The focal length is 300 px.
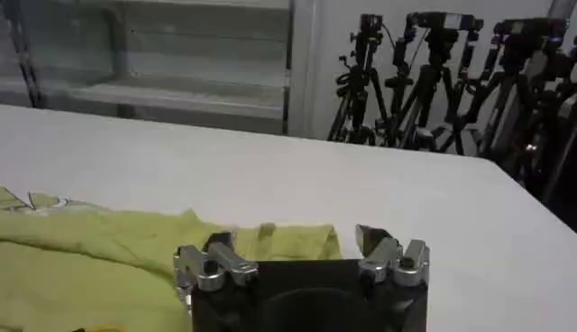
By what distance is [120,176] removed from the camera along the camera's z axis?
448 mm

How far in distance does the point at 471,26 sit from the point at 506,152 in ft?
1.52

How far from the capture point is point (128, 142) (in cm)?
57.1

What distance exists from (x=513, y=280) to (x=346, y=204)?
20.0cm

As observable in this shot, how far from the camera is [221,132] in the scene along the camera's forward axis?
0.64 metres

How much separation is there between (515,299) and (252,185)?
0.33m

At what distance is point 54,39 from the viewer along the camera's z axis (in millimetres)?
1133

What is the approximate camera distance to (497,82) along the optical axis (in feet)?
3.66

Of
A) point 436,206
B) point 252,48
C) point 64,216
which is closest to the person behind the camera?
point 64,216

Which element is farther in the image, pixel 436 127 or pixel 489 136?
pixel 436 127

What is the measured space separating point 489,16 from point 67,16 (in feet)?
5.92

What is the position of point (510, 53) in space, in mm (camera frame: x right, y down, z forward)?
(776, -418, 1048)

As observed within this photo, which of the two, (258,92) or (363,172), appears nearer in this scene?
(363,172)

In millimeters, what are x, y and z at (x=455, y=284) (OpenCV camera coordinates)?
(161, 111, 291)

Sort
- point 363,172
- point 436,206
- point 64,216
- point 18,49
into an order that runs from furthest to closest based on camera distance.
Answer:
point 18,49, point 363,172, point 436,206, point 64,216

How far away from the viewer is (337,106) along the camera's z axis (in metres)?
1.51

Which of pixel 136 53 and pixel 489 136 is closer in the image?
pixel 489 136

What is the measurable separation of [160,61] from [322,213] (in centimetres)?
139.8

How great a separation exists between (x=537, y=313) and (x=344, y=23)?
1406mm

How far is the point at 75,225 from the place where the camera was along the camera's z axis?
1.094 feet

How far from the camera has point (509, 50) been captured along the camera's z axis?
104.8 centimetres

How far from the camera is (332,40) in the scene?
1.43 meters

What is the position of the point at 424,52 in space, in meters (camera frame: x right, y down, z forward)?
(0.595, -0.534, 1.335)
